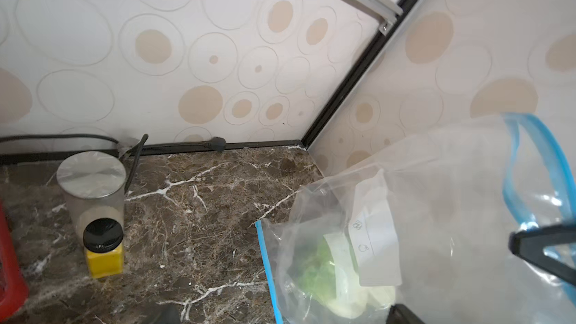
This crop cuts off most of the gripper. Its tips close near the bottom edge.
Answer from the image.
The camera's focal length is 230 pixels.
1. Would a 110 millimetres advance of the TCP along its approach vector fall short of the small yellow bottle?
Yes.
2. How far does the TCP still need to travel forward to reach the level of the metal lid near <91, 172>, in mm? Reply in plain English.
207 millimetres more.
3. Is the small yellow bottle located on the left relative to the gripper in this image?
Yes.
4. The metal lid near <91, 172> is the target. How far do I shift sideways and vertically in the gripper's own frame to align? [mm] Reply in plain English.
The alignment correction needed for the metal lid near <91, 172> in gripper coordinates is 240 millimetres to the left and 30 millimetres down.
